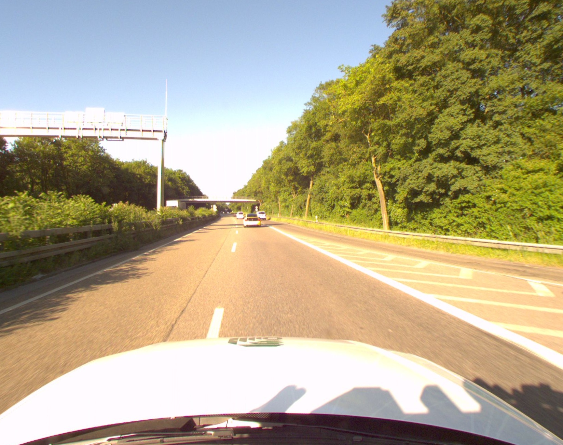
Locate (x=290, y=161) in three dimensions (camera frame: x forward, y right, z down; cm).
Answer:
(4517, 98, -826)

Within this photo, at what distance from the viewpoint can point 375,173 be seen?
2487cm

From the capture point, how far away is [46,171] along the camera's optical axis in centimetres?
5506

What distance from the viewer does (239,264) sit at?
9.72 meters

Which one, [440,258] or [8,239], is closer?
[8,239]

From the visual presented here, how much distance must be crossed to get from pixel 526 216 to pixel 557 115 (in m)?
5.14

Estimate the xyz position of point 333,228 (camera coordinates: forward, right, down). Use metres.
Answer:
(26.88, 4.01, 0.48)

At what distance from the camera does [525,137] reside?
17.7 metres

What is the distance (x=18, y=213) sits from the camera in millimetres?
8343

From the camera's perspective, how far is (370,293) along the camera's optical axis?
631 cm

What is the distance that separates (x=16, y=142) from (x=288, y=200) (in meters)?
49.5

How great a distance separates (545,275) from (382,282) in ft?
17.5

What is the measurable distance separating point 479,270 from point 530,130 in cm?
1137

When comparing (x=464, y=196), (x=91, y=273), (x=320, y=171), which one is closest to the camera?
(x=91, y=273)

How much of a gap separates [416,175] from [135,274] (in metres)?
16.0

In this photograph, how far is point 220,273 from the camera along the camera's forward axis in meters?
8.40

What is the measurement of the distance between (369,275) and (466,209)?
12631mm

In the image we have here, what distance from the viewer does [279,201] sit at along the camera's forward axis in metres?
72.9

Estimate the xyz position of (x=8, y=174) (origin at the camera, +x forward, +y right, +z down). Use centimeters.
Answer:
(4666, -4187, -714)

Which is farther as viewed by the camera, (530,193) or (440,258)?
(530,193)

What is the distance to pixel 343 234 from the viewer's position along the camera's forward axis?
81.7 ft

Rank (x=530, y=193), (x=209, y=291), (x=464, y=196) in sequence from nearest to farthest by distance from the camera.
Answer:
1. (x=209, y=291)
2. (x=530, y=193)
3. (x=464, y=196)

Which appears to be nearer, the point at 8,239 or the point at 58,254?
the point at 8,239
